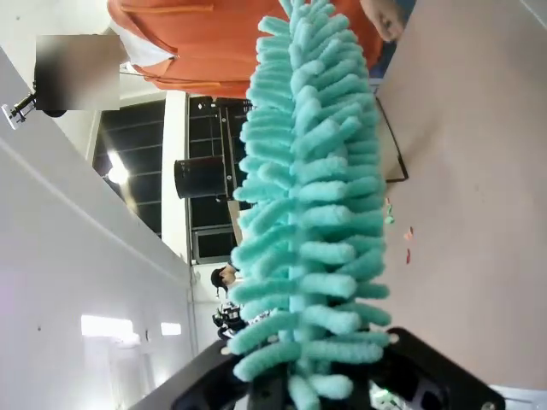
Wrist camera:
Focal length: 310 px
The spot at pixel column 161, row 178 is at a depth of 5.66 metres.
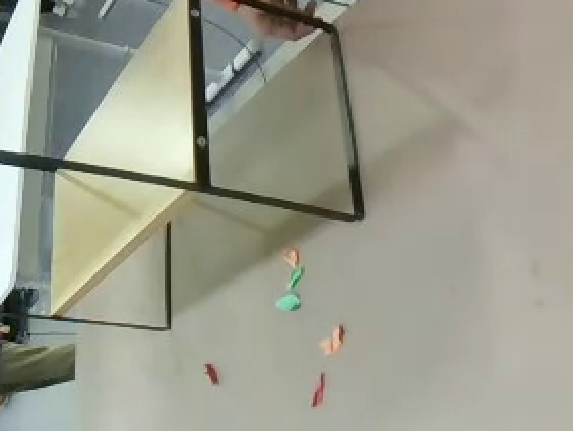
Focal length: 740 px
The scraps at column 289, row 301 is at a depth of 0.71 metres.
